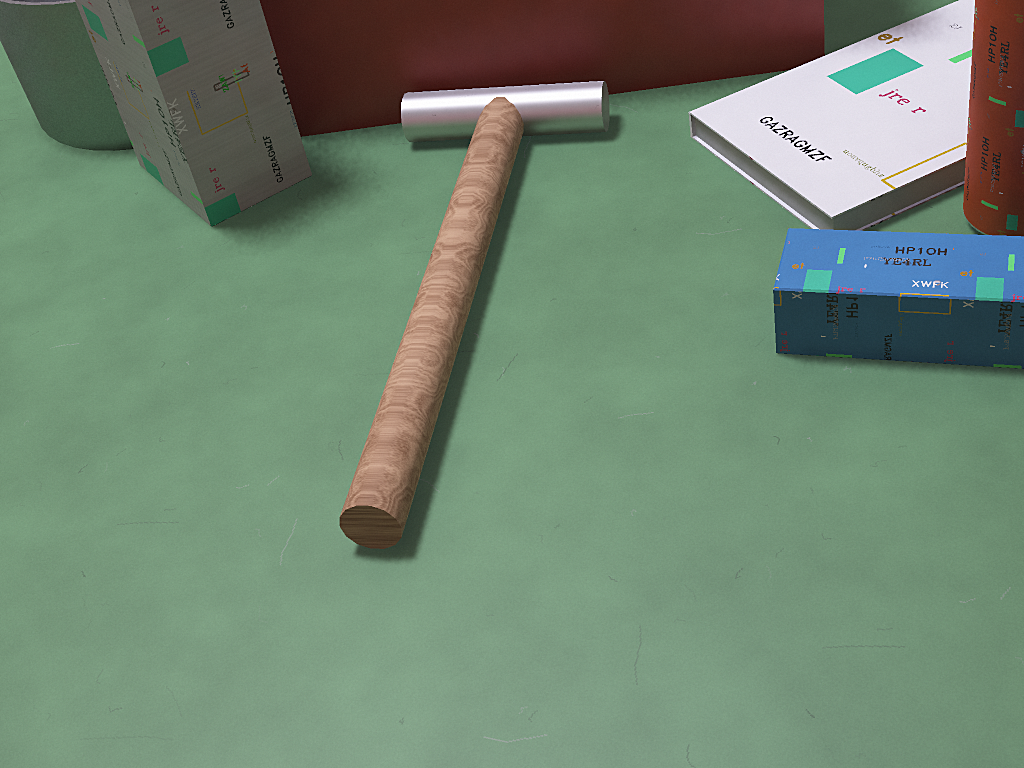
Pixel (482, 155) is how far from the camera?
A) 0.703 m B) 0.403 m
A
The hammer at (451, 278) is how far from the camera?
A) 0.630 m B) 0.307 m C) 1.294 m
A
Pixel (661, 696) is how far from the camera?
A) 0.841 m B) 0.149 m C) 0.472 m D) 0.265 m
C
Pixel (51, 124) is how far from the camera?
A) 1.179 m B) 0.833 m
B
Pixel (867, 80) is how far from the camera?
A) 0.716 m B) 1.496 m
A
